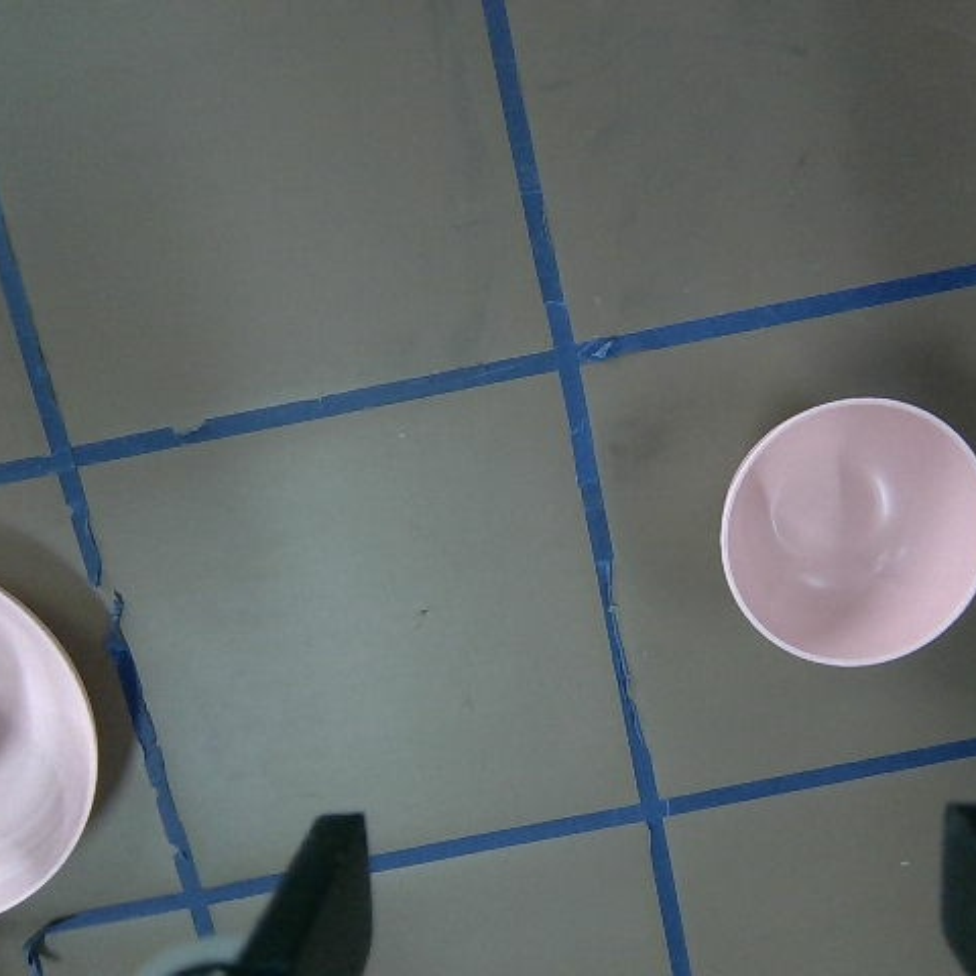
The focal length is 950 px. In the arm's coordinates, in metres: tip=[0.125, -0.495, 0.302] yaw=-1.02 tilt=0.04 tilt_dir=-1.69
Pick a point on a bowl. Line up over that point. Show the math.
Bowl: pixel (857, 527)
Spot straight below the gripper: (591, 531)
Gap right in the image ≈ 0.129 m
Gap up in the image ≈ -0.002 m
Image right, in the arm's axes = (cos(yaw), sin(yaw)) = (cos(-1.02), sin(-1.02)) = (0.523, -0.852)
Image up, in the arm's axes = (-sin(yaw), cos(yaw)) = (0.852, 0.523)
Move = gap right × image right + gap up × image up = 0.129 × (0.523, -0.852) + (-0.002) × (0.852, 0.523) = (0.066, -0.111) m
New position = tip + move = (0.125, -0.495) + (0.066, -0.111) = (0.191, -0.606) m
Length of the move = √(0.066² + (-0.111)²) = 0.129 m
Already lined up (within 0.02 m)? 0.129 ≥ 0.02, so no
